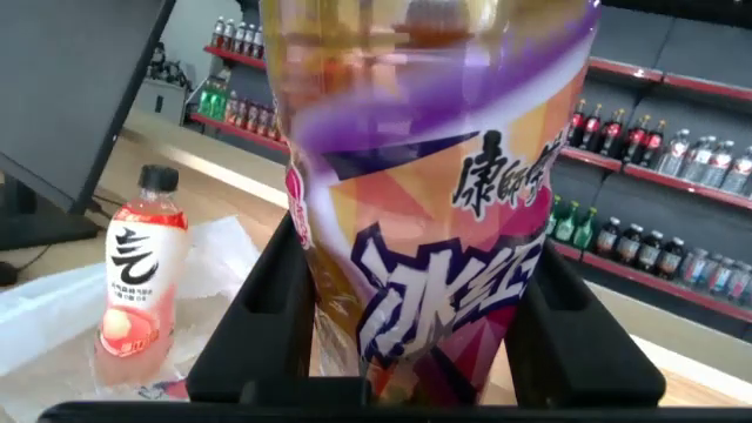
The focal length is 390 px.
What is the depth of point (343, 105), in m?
0.060
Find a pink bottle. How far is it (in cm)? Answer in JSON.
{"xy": [147, 230], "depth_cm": 31.2}
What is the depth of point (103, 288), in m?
0.372
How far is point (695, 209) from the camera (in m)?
1.598
